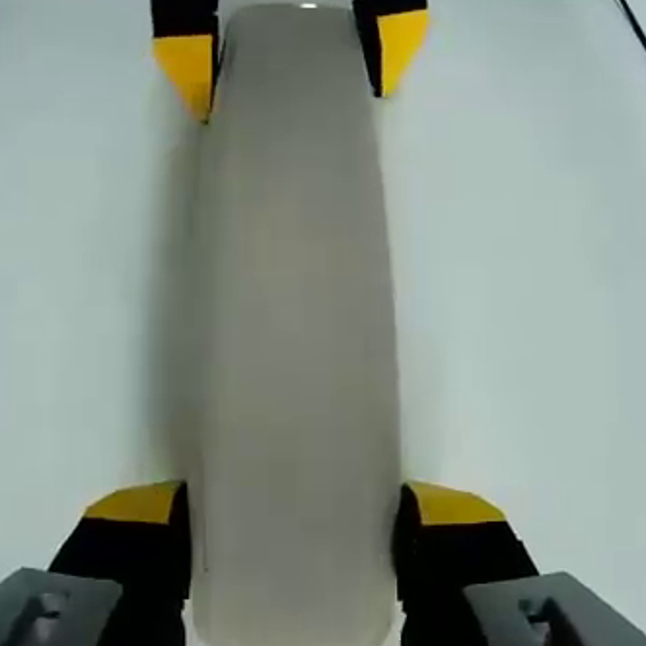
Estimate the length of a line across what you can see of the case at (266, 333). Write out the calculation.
Real span ≈ 5.3 cm
Edge pixels: (193, 333), (395, 333)
Span in the image = 395 − 193 = 202 px
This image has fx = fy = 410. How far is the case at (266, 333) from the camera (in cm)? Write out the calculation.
Distance from the camera = focal length × real span ÷ span in the image = 410 × 5.3 ÷ 202 = 10.8 cm
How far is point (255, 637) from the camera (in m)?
0.077
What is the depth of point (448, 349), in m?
0.123
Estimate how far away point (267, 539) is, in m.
0.086
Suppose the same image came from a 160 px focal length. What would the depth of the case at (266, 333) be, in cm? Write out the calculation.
Distance from the camera = focal length × real span ÷ span in the image = 160 × 5.3 ÷ 202 = 4.2 cm
